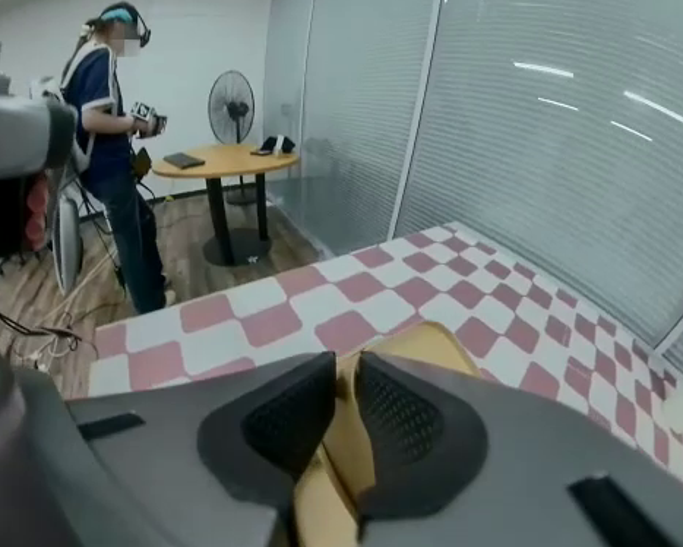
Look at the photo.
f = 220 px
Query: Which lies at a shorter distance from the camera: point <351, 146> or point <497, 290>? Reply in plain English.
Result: Of point <351, 146> and point <497, 290>, the lower depth value goes to point <497, 290>.
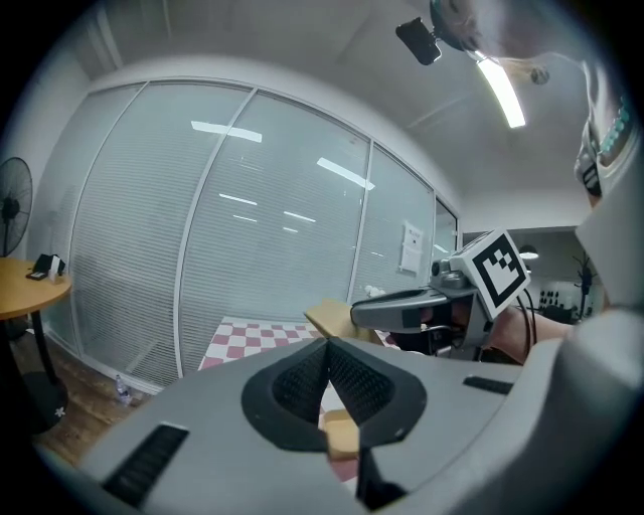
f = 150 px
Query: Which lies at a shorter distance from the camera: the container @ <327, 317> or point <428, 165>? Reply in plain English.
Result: Of the container @ <327, 317> and point <428, 165>, the lower depth value goes to the container @ <327, 317>.
